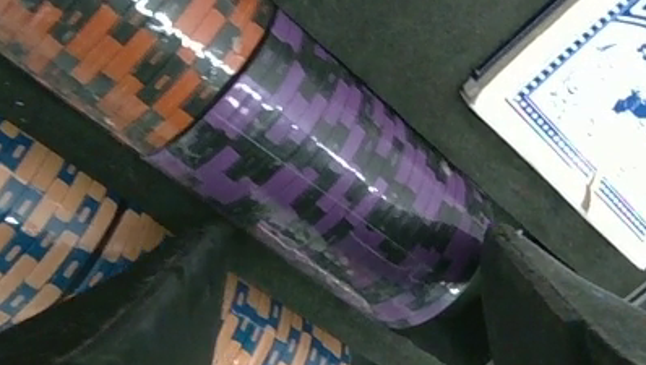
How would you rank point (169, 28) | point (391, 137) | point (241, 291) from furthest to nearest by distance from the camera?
point (241, 291)
point (391, 137)
point (169, 28)

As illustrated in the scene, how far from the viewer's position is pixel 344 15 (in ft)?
0.43

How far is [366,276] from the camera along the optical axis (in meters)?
0.14

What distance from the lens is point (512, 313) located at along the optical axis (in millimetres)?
115

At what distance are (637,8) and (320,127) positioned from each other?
66mm

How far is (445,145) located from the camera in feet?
0.49

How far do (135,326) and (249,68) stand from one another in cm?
4.9

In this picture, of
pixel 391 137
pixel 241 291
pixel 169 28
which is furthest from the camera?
pixel 241 291

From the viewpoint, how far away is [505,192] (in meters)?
0.16

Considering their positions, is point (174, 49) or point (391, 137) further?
point (391, 137)

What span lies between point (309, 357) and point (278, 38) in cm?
7.8

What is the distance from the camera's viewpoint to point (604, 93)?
0.459 ft

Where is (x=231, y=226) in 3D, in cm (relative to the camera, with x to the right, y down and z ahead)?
(-1.9, 0.9, 15.2)

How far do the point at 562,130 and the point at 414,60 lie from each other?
0.114 feet

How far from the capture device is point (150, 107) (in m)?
0.12

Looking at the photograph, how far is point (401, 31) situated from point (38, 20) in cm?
6.4

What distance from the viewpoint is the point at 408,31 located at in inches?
5.29

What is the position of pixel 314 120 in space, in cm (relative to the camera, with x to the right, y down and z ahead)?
(-0.1, -1.1, 12.7)

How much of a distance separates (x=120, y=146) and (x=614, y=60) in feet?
0.33

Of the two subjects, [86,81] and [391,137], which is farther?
[391,137]

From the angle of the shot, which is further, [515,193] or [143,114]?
[515,193]

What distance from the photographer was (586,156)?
0.15m

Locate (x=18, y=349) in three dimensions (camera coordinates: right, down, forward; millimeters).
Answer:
(-34, 19, 82)
